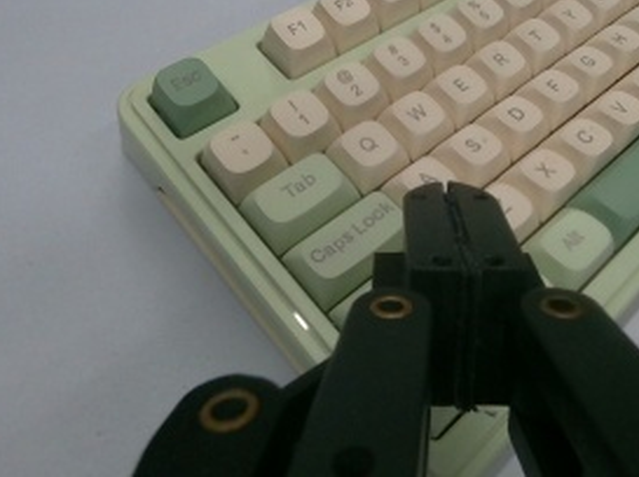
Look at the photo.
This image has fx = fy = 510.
If a scanner swept across the photo starting from its right edge, which would it reach first, the green space bar or the green Esc key at (193,101)? the green space bar
Once the image is turned upside down by a half-turn rotation, is the green Esc key at (193,101) on the left or right of the green space bar? right
To slide the keyboard at (574,61) away from the centre of the photo, which side of it should you push on, right or left? left
